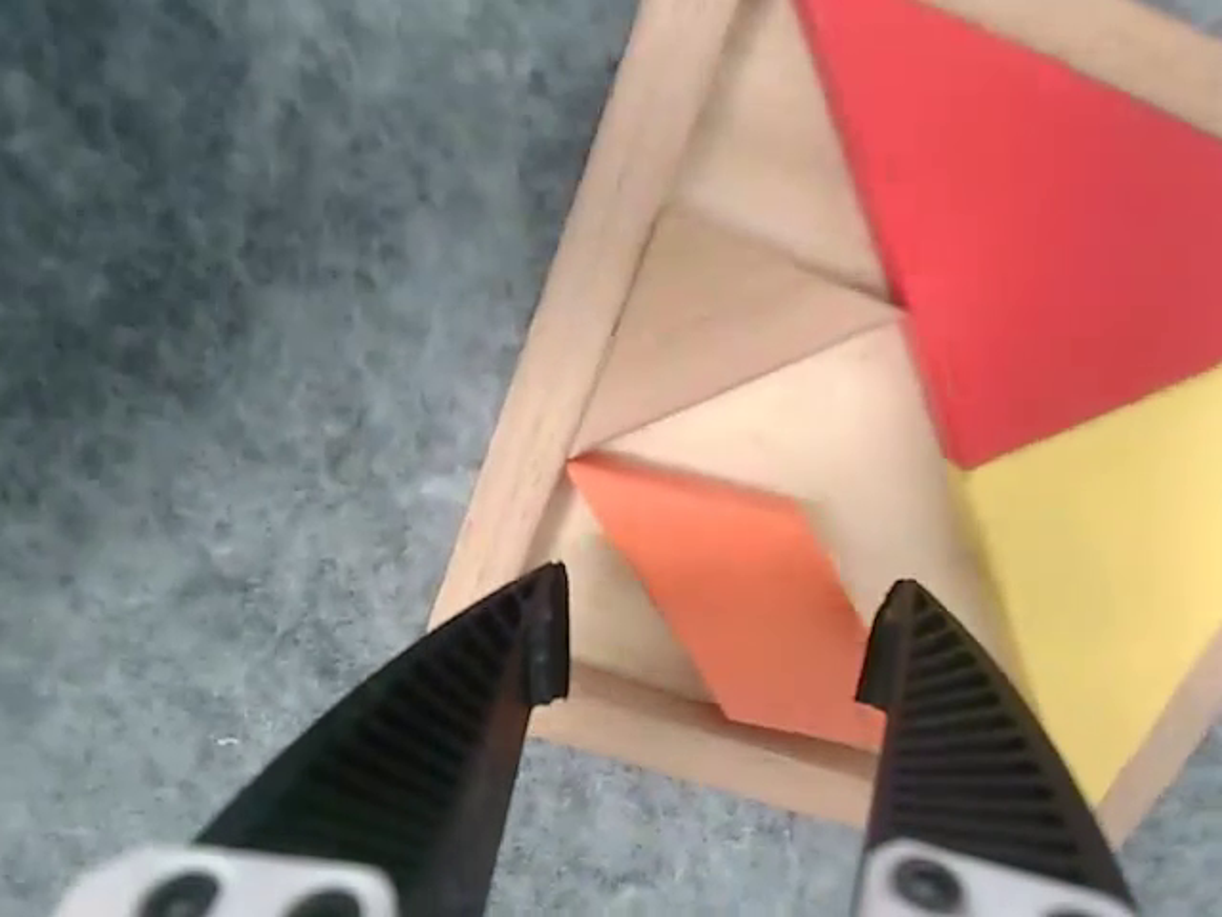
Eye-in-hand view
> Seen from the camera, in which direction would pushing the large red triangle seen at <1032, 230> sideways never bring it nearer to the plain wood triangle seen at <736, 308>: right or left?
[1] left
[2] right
2
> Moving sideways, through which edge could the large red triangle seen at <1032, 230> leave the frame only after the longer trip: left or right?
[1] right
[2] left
2
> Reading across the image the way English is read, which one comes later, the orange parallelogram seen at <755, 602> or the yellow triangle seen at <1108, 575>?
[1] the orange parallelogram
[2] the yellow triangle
2
